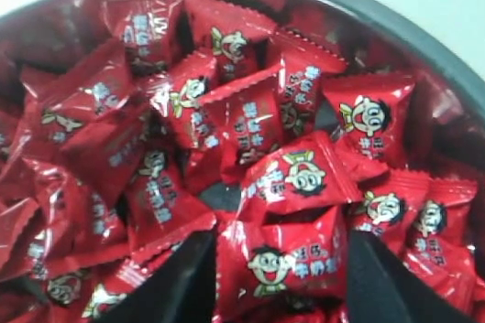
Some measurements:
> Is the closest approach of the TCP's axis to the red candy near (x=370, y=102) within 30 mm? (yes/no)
no
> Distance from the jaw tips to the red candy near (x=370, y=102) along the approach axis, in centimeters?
Roughly 4.4 cm ahead of the tips.
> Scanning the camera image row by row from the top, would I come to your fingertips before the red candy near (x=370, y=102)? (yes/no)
No.
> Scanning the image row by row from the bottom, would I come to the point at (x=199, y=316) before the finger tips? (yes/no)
Yes.
